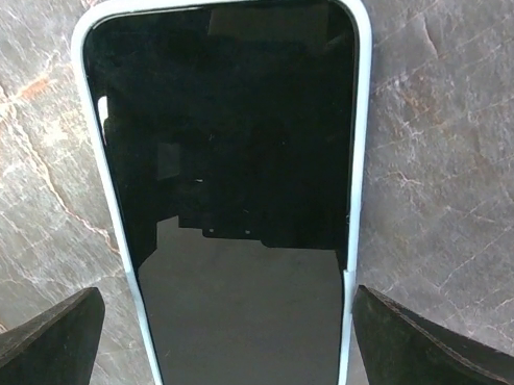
Measured at the fingertips, my distance to the smartphone at (223, 77) is 6.9 cm.
